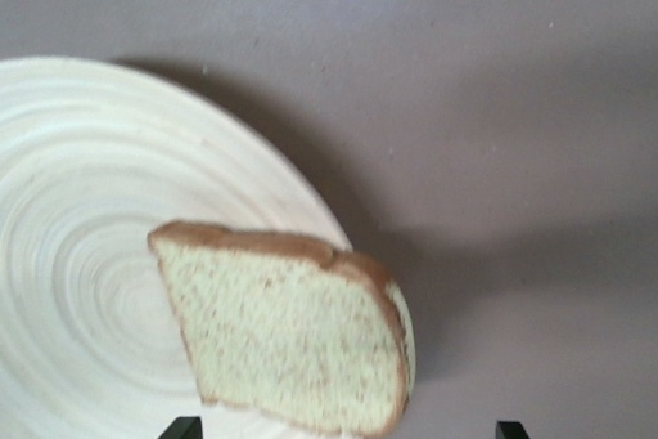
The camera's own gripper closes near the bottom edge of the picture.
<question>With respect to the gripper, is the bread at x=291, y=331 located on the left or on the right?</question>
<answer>I'm going with left.</answer>
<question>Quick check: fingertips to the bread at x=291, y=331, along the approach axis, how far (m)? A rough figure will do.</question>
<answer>0.08 m in the pointing direction.</answer>
